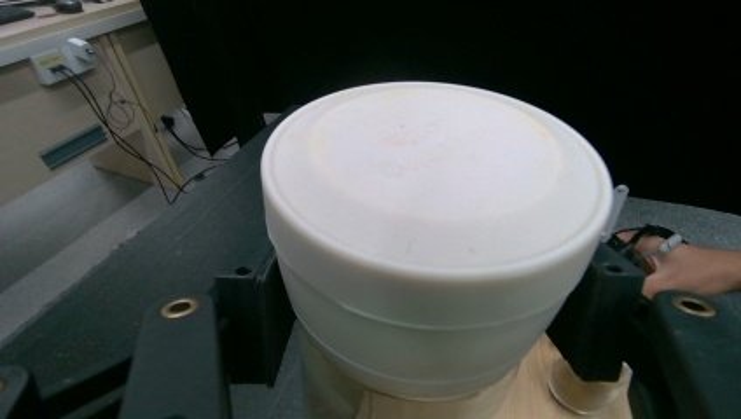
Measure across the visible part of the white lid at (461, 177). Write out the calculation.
Real size ≈ 6.2 cm
Endpoints: (263, 177), (609, 177)
Size in pixels = 609 - 263 = 346 px
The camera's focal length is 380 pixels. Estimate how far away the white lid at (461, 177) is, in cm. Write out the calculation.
Distance = focal length * real size / size in pixels = 380 * 6.2 / 346 = 6.8 cm
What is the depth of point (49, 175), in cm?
122.3
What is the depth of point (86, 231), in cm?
157.1
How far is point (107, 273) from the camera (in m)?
0.52
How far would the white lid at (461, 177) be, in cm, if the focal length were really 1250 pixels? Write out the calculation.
Distance = focal length * real size / size in pixels = 1250 * 6.2 / 346 = 22.4 cm
